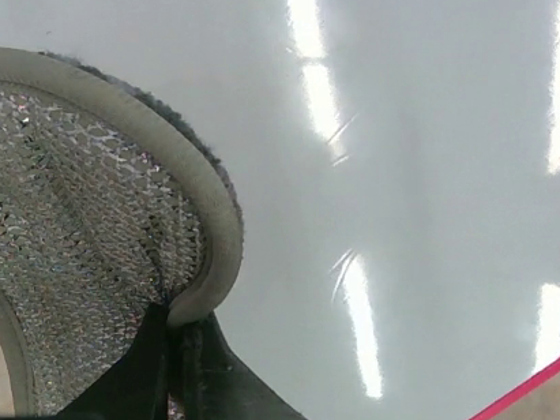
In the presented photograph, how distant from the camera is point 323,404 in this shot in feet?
1.010

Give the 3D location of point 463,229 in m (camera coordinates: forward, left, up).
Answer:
(0.287, -0.083, -0.009)

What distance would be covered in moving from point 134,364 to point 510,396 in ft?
0.843

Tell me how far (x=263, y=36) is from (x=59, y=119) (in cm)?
17.5

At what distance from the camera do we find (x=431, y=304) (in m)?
0.296

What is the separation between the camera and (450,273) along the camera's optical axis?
0.958ft

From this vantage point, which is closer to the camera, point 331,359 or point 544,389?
point 331,359

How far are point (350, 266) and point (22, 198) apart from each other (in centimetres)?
19.9

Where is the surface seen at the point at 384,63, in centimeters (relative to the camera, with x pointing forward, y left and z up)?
(26.9, -4.4, 6.3)

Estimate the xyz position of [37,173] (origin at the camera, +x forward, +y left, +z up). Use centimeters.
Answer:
(11.1, 4.8, 0.7)

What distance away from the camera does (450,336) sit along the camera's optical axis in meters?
0.299

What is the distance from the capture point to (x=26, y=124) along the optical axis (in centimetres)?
10.6

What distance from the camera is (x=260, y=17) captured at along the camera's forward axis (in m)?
0.264

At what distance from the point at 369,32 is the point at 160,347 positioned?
19.8 cm

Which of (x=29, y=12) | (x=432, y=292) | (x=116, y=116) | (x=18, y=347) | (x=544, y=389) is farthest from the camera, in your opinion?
(x=544, y=389)

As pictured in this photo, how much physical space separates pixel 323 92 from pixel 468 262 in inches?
4.11

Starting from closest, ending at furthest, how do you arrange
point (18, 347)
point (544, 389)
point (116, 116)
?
point (116, 116), point (18, 347), point (544, 389)

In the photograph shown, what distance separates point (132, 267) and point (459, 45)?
19.9cm

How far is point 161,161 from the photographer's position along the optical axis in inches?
4.19

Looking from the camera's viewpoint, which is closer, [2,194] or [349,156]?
[2,194]

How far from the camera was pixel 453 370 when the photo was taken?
303mm

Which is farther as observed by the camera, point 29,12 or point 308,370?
point 308,370

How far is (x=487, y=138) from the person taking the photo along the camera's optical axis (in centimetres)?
27.7
